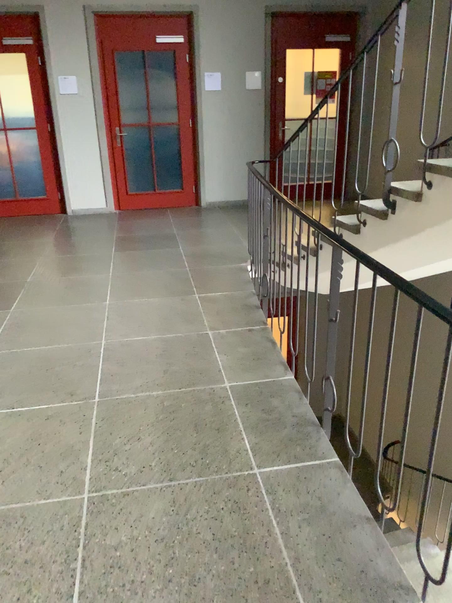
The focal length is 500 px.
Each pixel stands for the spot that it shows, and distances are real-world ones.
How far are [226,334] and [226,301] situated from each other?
0.56 metres

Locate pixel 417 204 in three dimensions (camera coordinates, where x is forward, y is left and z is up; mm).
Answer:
(2812, -1078, 506)

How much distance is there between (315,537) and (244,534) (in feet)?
0.81

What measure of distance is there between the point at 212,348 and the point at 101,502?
1.31 metres

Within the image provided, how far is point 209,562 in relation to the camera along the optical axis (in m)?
1.66

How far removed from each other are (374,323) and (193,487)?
97cm

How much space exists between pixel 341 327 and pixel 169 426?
94 cm

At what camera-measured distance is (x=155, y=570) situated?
164 cm

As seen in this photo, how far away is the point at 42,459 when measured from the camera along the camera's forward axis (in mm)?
2158

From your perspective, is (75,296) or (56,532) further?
(75,296)

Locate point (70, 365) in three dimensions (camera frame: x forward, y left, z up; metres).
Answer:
(2.91, 0.90, -0.41)

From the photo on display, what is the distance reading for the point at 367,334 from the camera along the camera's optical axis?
1.78 metres

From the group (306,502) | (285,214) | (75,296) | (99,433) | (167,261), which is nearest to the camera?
(306,502)

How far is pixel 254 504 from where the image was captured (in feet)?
6.25

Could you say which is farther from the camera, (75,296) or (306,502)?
(75,296)

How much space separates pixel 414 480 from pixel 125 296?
2.74 m

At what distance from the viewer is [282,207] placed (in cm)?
322

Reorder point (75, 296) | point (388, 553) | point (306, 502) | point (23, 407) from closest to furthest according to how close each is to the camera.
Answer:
point (388, 553) < point (306, 502) < point (23, 407) < point (75, 296)

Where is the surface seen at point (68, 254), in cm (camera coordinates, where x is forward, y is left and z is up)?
(498, 156, 40)

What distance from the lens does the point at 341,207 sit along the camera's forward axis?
334 cm

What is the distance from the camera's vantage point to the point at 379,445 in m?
1.77

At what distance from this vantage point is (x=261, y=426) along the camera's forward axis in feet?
7.72

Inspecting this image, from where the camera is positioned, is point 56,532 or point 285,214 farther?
point 285,214
